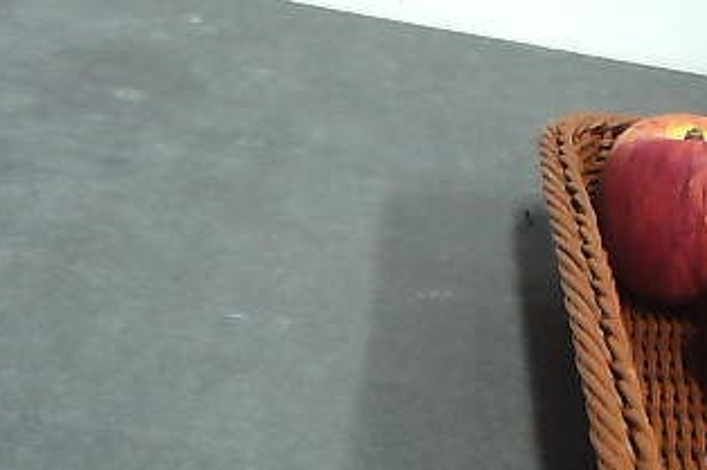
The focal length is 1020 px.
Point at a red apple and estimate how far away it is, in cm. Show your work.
Location: (690, 194)
Edges: (691, 115), (691, 297)
Span in the image = 297 − 115 = 182 px
Physical span ≈ 7.0 cm
Depth = focal length × physical span / span in the image = 1020 × 7.0 / 182 = 39.2 cm
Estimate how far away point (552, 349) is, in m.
0.384
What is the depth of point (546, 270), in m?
0.436
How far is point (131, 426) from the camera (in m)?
0.311
